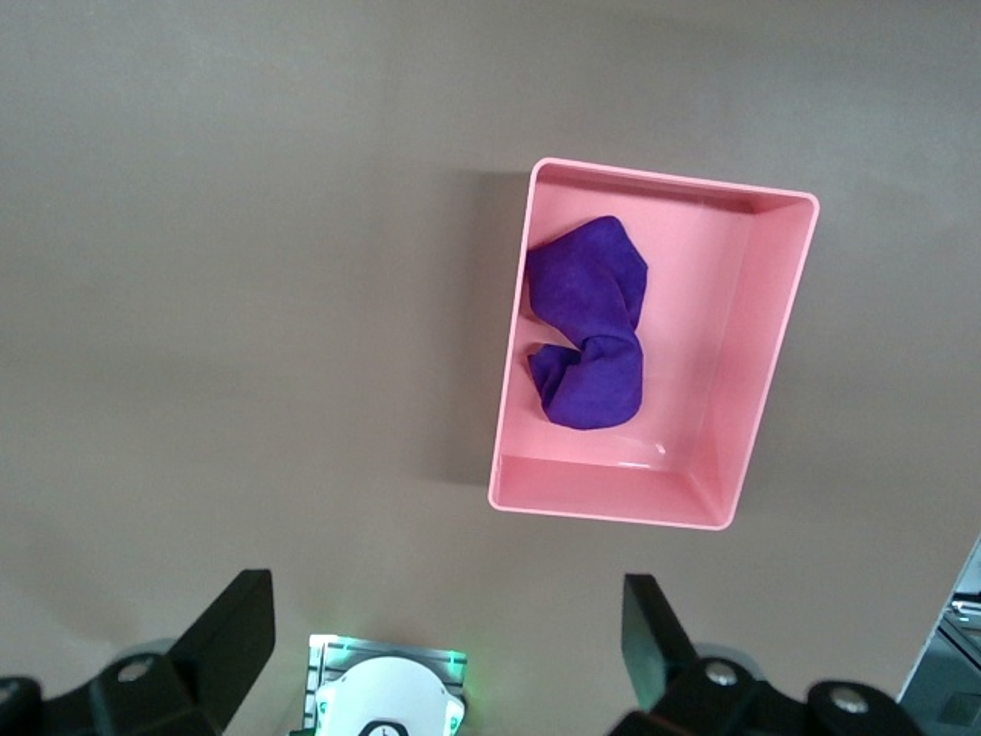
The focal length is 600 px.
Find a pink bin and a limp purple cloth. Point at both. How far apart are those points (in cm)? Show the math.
Pink bin: pixel (767, 368), depth ≈ 53.5 cm
Limp purple cloth: pixel (587, 322), depth ≈ 54.2 cm
Difference across the image ≈ 16.7 cm
Depth difference = 54.2 - 53.5 = 0.7 cm
Total distance = √(difference across the image² + depth difference²) = √(16.7² + 0.7²) = 16.7 cm
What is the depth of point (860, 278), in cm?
60.4
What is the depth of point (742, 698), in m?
0.10
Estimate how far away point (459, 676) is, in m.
0.76
